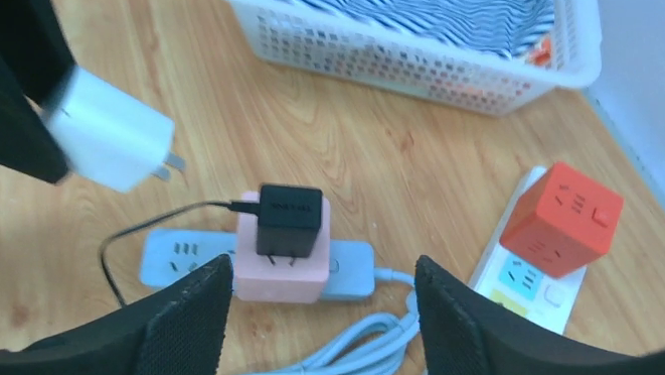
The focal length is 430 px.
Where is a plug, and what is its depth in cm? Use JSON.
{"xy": [111, 132], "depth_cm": 16.6}
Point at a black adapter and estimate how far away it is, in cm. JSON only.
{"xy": [289, 205], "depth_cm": 23.3}
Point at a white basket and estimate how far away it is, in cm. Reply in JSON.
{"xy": [301, 38], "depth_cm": 38.2}
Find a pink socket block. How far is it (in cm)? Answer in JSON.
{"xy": [283, 281], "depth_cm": 26.9}
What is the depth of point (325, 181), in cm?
39.8
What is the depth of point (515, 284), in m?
0.354
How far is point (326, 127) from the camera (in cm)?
42.3
